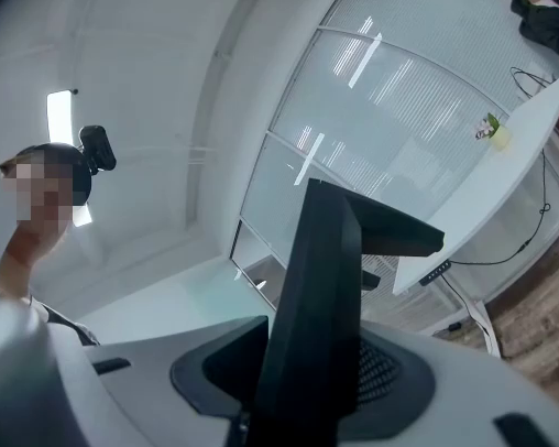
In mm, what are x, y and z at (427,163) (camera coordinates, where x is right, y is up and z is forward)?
(880, 384, 764)

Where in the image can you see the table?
(525,146)

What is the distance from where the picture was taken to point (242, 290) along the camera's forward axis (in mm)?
2268

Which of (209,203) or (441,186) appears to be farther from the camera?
(209,203)

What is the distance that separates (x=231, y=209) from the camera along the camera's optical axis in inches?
83.48

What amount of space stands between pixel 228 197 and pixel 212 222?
2.207 feet

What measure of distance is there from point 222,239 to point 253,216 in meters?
0.85

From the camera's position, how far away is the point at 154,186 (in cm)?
202.5

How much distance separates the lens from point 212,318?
1.90 metres

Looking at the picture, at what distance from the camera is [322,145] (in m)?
1.20

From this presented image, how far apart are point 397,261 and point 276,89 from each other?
1.75m

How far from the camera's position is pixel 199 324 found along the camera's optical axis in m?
1.82

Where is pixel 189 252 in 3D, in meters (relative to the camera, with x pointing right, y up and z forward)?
(-1.432, -0.444, 2.498)

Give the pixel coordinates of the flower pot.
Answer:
(500,133)

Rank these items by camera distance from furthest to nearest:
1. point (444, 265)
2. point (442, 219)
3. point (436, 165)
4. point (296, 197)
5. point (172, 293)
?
point (172, 293)
point (296, 197)
point (436, 165)
point (442, 219)
point (444, 265)

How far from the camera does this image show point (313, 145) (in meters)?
1.25

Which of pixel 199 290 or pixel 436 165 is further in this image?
pixel 199 290

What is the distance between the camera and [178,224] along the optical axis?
8.741 feet

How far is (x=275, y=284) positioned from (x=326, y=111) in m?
2.01
